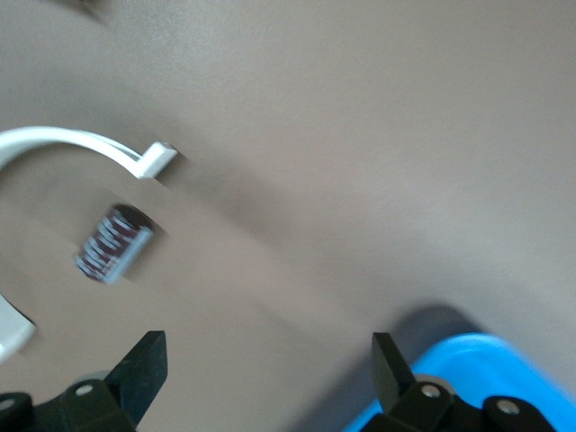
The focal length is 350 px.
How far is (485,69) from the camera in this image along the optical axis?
0.224m

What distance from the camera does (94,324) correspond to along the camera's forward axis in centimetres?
26.0

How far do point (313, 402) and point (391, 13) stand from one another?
286mm

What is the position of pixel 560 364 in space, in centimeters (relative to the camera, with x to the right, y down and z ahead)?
(21.4, 11.4, 27.5)

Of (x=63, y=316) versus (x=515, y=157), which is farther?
(x=63, y=316)

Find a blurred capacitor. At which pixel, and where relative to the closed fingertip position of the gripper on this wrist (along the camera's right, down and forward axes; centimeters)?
[113,243], offset (-9.9, -4.8, 5.1)

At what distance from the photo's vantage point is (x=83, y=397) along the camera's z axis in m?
0.101

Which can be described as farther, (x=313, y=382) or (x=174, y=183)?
(x=313, y=382)

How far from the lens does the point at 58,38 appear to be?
216 millimetres

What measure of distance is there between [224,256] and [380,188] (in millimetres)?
119

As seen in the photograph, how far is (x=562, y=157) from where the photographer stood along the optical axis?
0.781 feet

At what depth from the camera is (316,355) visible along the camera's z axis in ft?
0.883

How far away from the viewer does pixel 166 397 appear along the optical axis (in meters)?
0.275

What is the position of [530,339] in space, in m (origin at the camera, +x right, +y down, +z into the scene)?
(0.187, 0.093, 0.269)

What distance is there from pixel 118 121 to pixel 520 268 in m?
0.302

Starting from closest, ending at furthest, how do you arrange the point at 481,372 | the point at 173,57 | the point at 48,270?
1. the point at 173,57
2. the point at 48,270
3. the point at 481,372

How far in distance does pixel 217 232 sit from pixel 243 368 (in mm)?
111

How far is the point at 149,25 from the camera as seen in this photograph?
215 millimetres
